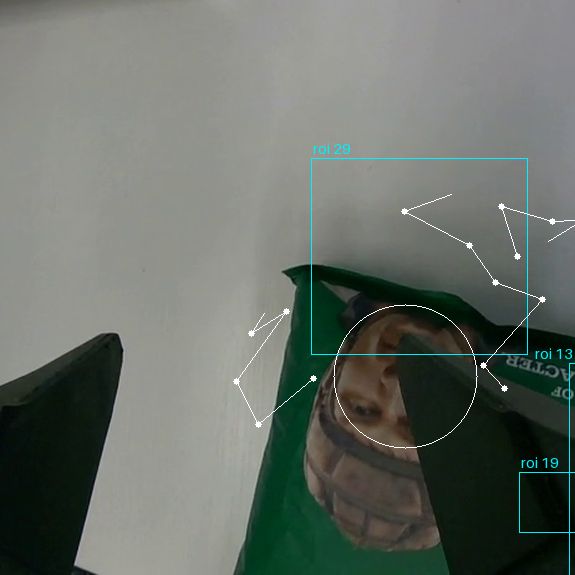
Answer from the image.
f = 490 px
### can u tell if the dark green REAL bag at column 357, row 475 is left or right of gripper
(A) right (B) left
A

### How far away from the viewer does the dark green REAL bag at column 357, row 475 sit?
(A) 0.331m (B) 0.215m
B

